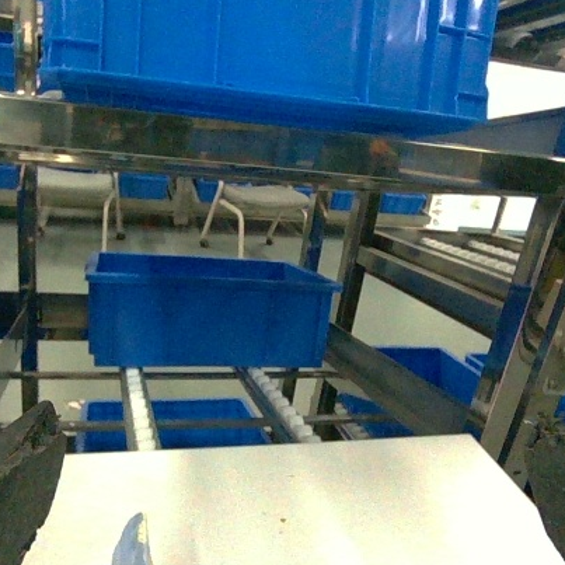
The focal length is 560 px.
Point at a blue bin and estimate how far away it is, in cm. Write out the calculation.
Position in the image: (160, 310)
Edges: (89, 308), (328, 316)
Apparent size = sqrt((328 - 89)^2 + (316 - 308)^2) = 239 px
Real size ≈ 45.3 cm
Distance from the camera = focal length * real size / apparent size = 560 * 45.3 / 239 = 106.1 cm
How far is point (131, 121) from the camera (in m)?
0.459
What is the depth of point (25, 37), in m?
1.050
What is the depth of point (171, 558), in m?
0.478
